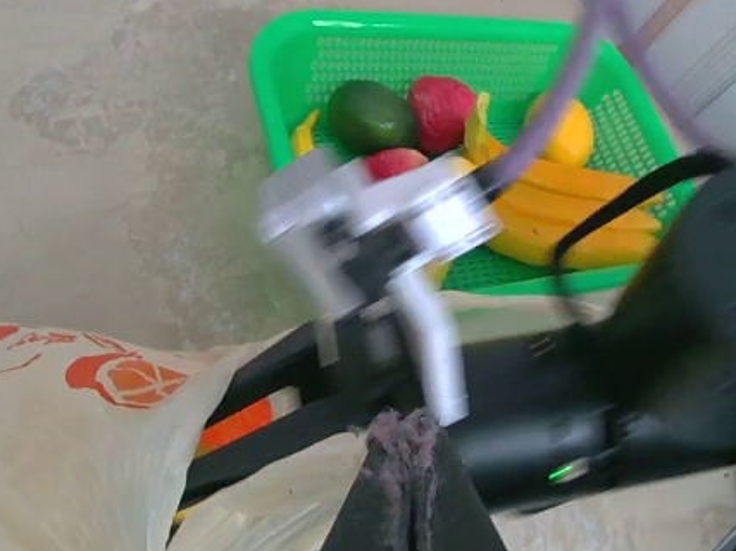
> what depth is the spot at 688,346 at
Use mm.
160mm
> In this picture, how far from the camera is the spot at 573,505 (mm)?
524mm
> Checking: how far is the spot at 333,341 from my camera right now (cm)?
22.6cm
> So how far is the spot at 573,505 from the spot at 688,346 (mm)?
406mm
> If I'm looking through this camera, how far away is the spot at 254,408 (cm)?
25.8cm
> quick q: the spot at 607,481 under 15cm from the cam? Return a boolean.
false
